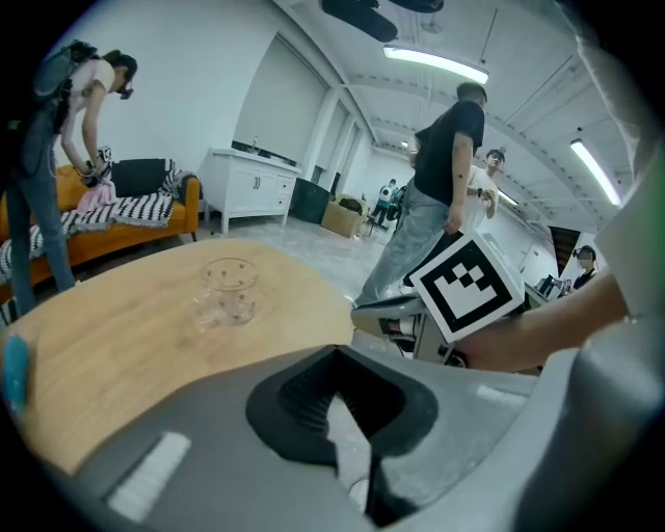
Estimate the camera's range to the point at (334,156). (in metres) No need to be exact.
3.25 m

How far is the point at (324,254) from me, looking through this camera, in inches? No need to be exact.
69 in

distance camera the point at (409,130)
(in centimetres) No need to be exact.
292 cm

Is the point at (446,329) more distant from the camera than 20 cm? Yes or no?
no

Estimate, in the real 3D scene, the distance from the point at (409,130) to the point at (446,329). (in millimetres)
4858 mm

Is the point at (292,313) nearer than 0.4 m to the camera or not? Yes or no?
yes

